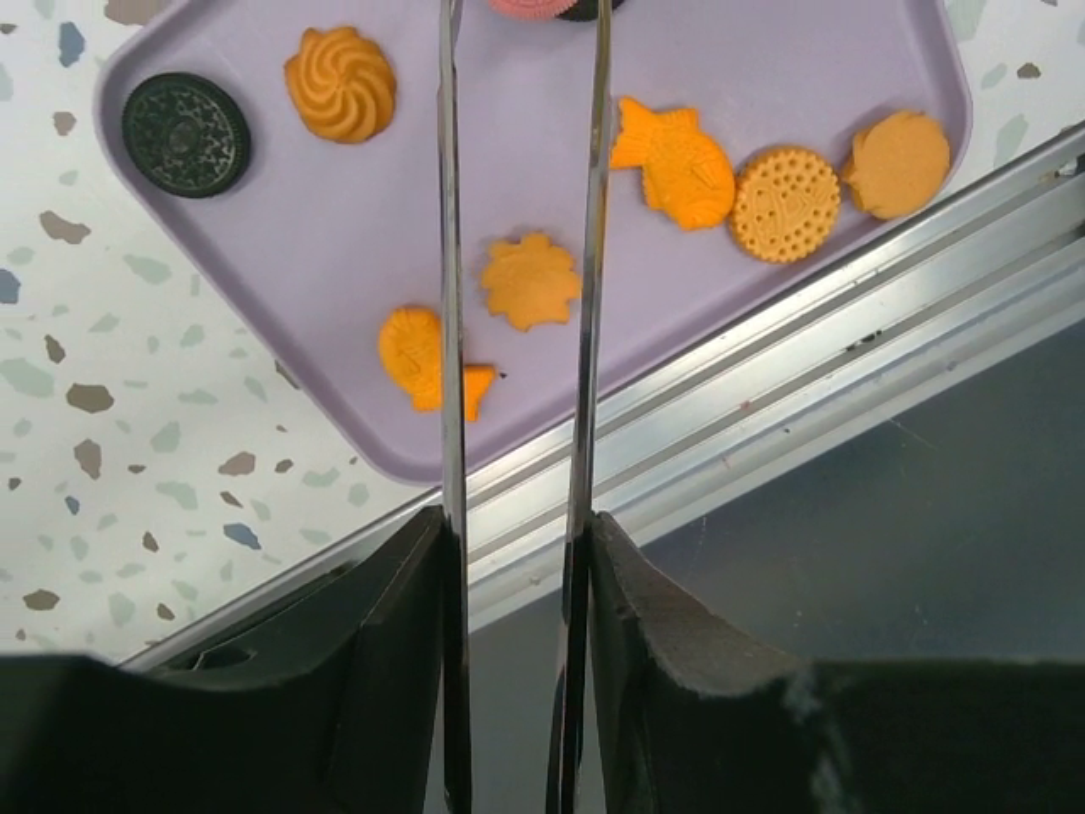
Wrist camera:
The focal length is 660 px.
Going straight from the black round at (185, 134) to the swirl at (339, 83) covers 2.5 inches.
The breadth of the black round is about 1.9 inches.
